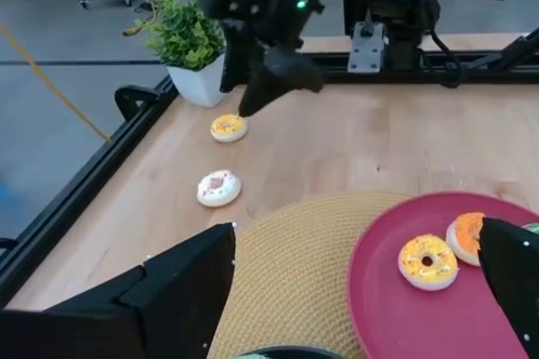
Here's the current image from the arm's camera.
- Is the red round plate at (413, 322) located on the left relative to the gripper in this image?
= no
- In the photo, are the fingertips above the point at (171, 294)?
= yes
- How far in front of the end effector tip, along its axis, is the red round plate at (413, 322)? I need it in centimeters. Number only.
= 11.7
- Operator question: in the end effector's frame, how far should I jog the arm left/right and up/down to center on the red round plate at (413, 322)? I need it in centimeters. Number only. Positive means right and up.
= (6.1, -15.0)
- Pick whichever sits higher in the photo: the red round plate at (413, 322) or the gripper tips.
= the gripper tips
